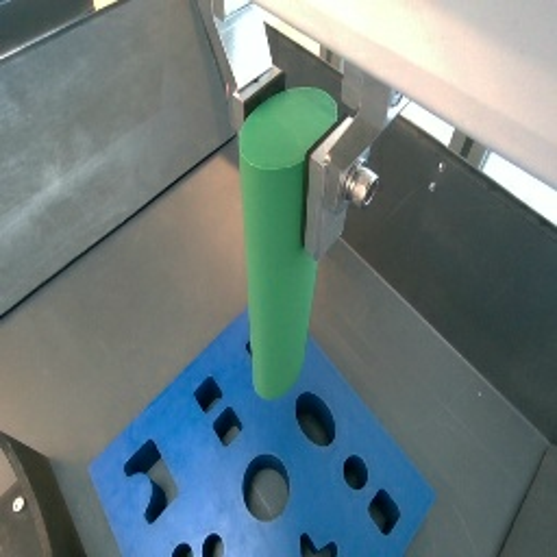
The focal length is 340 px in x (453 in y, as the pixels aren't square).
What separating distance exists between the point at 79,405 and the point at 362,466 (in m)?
0.32

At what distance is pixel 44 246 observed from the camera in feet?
1.61

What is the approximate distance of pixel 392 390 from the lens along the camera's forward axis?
39.4 cm

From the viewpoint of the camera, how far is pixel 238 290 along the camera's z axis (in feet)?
1.50

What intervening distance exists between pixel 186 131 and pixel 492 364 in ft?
1.66

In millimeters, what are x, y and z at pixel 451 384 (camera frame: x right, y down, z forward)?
(210, 93, 396)

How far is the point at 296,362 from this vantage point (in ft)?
0.66

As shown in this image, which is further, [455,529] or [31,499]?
[455,529]

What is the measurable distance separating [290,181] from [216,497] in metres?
0.26

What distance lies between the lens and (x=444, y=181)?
360mm

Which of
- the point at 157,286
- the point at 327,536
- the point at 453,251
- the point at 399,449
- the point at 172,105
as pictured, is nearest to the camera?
the point at 327,536

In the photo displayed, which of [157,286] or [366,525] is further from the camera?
[157,286]

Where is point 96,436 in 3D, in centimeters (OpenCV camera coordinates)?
(-19.6, 13.3, 37.7)

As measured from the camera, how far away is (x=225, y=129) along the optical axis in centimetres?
58.0

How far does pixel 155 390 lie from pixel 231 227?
0.20 metres

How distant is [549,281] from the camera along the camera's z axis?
31.7cm

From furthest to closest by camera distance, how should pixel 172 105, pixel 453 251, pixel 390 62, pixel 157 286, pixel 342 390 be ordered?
pixel 172 105 > pixel 157 286 > pixel 453 251 > pixel 342 390 > pixel 390 62

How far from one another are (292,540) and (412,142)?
324 millimetres

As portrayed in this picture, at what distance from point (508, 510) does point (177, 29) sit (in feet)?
2.28

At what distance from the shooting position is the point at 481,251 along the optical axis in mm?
354

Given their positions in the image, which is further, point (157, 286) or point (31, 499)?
point (157, 286)

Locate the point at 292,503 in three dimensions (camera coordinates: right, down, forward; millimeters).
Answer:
(18, 151, 301)

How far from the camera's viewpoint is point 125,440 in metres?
0.33
